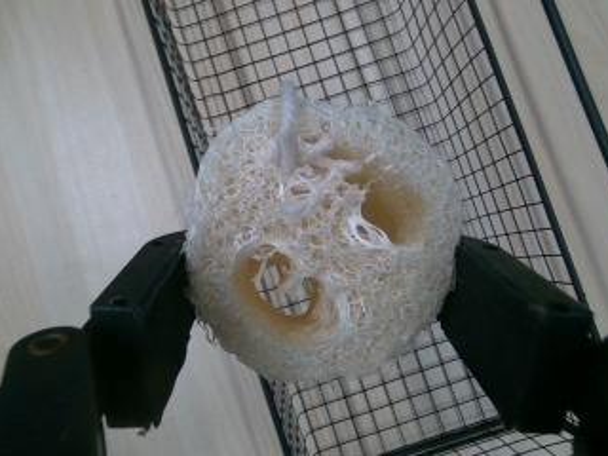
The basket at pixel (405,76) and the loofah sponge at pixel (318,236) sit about 22.4 centimeters from each other.
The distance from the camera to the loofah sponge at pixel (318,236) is 8.2 centimeters.
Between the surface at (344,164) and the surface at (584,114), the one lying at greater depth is the surface at (584,114).
